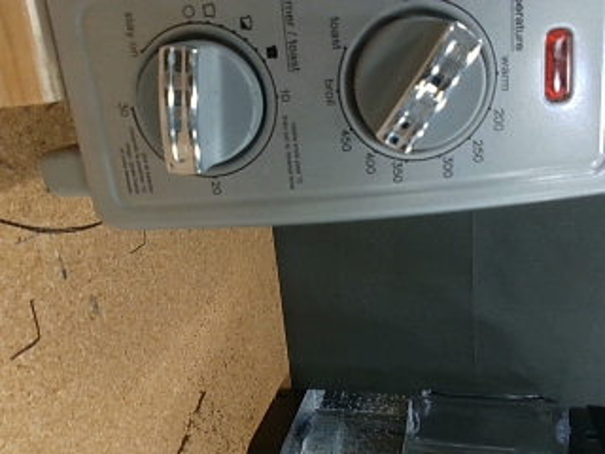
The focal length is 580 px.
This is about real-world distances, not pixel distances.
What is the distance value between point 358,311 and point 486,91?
0.444 metres

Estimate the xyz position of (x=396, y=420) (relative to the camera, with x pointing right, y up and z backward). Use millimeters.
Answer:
(79, -184, -544)

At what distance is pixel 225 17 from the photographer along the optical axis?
0.522 feet

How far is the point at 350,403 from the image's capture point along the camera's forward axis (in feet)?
1.864

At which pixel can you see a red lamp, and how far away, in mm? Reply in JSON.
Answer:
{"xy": [560, 67], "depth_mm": 158}

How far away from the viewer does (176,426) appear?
1.256 ft

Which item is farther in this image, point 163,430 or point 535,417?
point 535,417

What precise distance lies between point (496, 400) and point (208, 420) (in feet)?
0.979

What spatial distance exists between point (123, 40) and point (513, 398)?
530 millimetres

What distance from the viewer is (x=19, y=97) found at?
17.7 cm

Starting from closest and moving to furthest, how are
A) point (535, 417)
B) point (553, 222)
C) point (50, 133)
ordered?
point (50, 133)
point (553, 222)
point (535, 417)

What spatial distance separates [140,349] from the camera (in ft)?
1.124

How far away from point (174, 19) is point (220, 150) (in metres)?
0.038

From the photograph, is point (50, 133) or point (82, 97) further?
point (50, 133)

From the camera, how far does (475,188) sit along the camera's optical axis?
0.549ft

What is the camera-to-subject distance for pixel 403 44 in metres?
0.150

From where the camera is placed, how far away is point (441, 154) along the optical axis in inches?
6.49

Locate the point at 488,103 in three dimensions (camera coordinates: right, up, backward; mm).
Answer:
(49, 33, -159)
